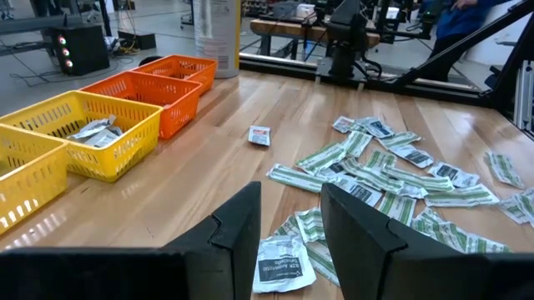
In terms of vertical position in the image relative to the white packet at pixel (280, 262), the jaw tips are further up.
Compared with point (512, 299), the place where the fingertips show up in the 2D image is higher.
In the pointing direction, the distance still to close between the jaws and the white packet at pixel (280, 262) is 3.7 inches.
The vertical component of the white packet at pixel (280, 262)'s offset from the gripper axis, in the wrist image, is 4.7 inches down.
